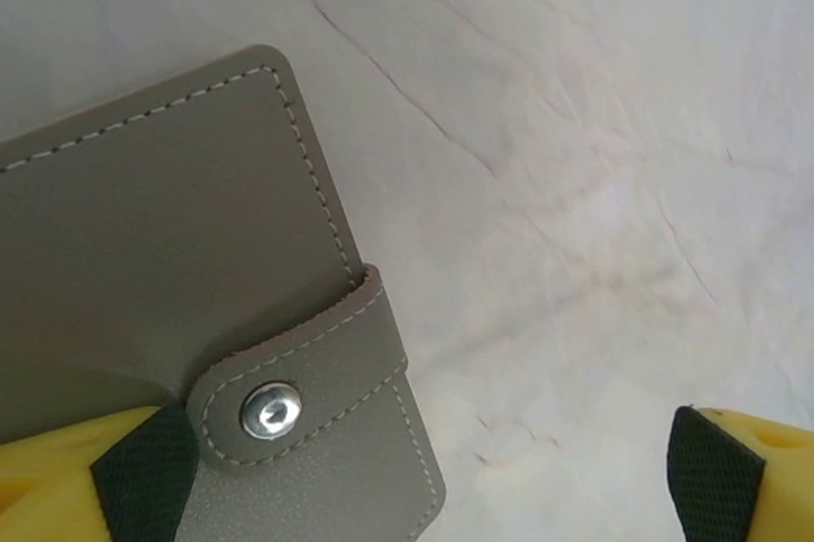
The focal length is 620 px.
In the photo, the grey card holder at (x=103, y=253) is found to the left of the gripper.
